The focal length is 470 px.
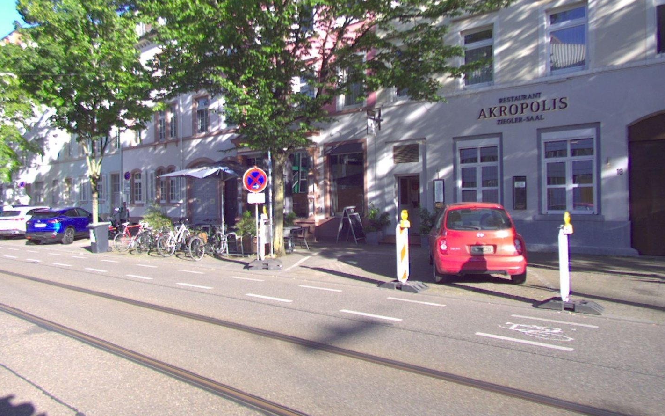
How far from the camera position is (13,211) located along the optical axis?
73.3 feet

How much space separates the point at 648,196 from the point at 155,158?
70.8 feet

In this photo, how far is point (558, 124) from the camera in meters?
13.4

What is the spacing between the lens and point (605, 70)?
12.7 metres

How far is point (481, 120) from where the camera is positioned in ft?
47.6

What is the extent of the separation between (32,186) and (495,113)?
1383 inches

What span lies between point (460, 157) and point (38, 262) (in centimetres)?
1243

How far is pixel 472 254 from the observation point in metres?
8.71

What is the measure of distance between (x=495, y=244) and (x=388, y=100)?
864cm

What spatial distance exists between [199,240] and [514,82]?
1019 centimetres

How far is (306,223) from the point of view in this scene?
1495cm

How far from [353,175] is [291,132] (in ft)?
33.6

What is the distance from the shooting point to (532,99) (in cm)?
1362

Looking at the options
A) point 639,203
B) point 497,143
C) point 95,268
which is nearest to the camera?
point 95,268

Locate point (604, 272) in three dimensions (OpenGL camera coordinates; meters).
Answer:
(5.05, -1.17, -9.25)

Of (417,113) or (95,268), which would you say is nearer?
(95,268)

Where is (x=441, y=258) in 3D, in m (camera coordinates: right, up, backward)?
(2.42, -1.09, -10.76)

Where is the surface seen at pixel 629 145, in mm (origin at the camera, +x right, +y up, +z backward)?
(7451, 1545, -12507)

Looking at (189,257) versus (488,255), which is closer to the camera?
(488,255)

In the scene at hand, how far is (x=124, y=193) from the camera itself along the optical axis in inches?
1052

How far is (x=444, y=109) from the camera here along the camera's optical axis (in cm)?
1517

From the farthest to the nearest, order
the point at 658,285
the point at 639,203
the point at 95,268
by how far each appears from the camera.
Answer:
the point at 639,203, the point at 95,268, the point at 658,285

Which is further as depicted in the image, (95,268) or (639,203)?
(639,203)
